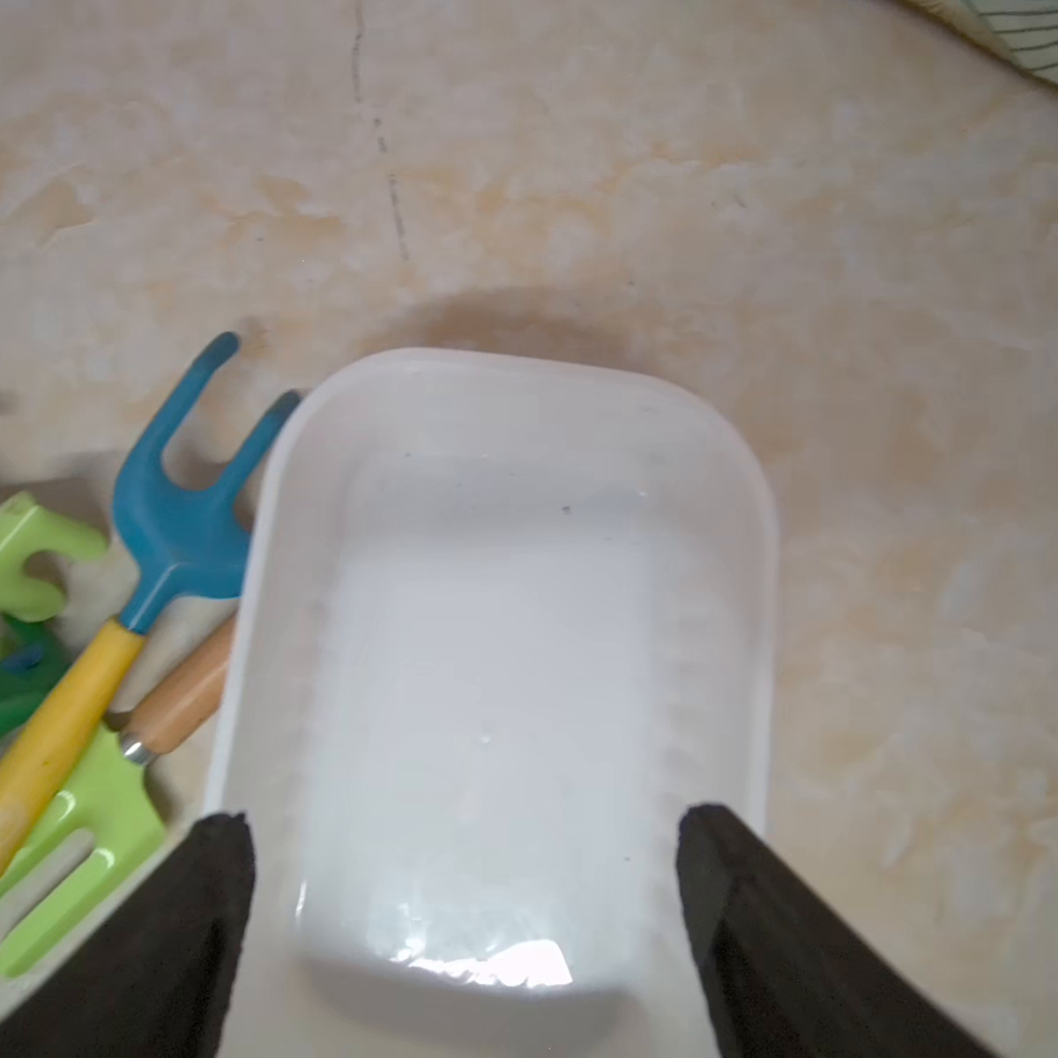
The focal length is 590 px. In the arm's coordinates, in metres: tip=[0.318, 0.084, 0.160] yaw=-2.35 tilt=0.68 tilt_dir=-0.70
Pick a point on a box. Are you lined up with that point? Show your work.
Box: at (503, 641)
Spot straight below the gripper: (483, 740)
Gap right in the image ~ 0.009 m
Gap up in the image ~ 0.037 m
Image right, in the arm's axes = (cos(yaw), sin(yaw)) = (cos(-2.35), sin(-2.35)) = (-0.703, -0.711)
Image up, in the arm's axes = (-sin(yaw), cos(yaw)) = (0.711, -0.703)
Move = gap right * image right + gap up * image up = 0.009 * (-0.703, -0.711) + 0.037 * (0.711, -0.703) = (0.020, -0.032) m
Goal = tip + move = (0.318, 0.084) + (0.020, -0.032) = (0.338, 0.052) m
Length of the move = sqrt(0.020**2 + (-0.032)**2) = 0.038 m
Lined up (within 0.02 m)? 0.038 >= 0.02, so no
